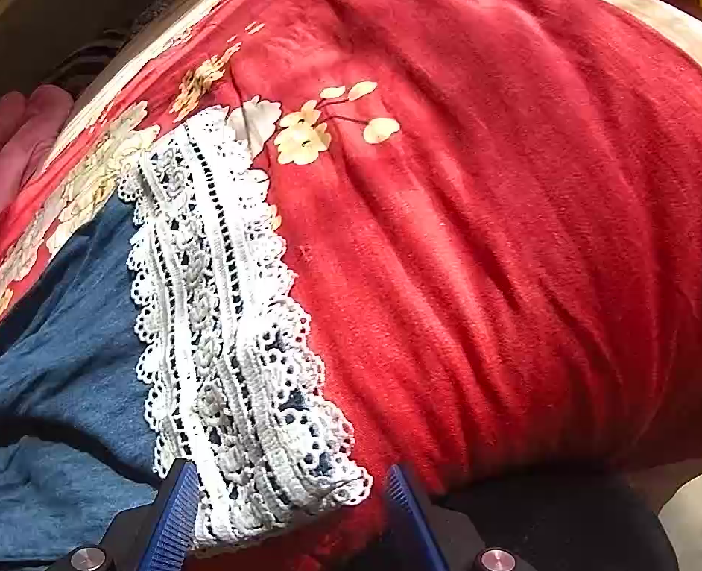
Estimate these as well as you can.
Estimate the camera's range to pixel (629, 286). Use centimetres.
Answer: About 12 cm.
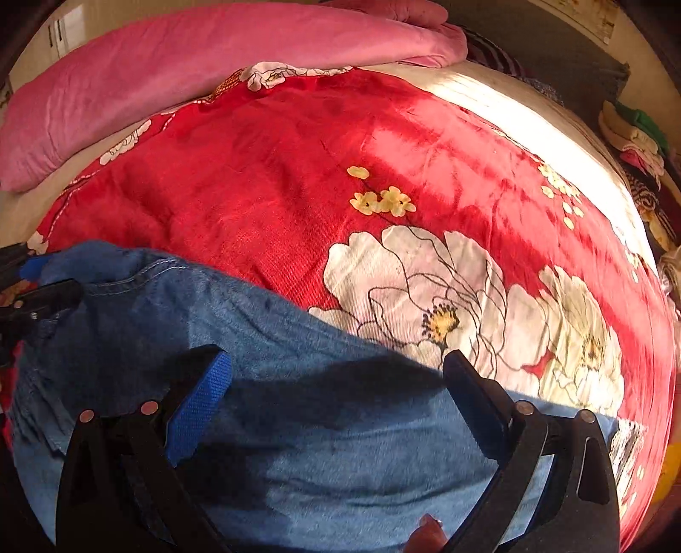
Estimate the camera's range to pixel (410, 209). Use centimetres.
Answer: About 18 cm.
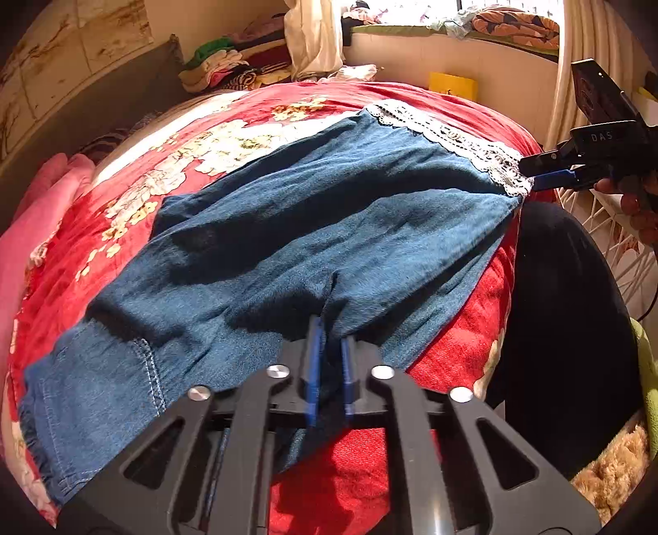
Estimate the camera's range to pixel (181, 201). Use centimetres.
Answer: About 17 cm.
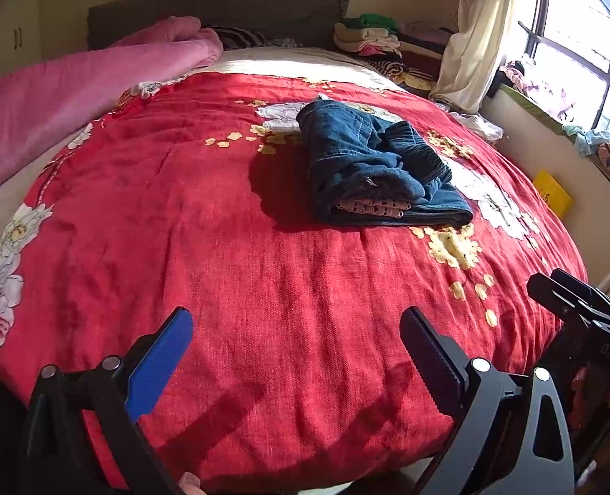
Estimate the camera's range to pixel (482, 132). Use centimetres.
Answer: About 113 cm.
